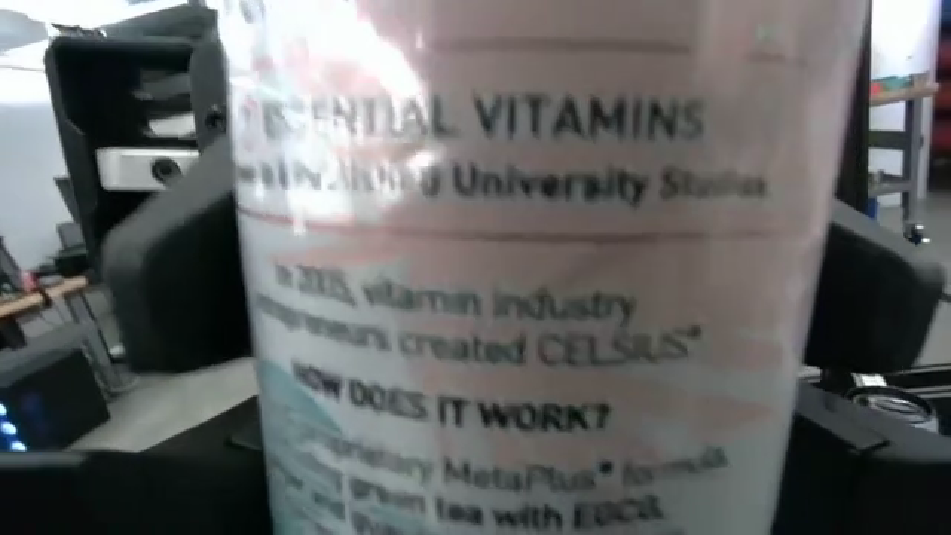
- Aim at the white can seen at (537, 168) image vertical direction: Up
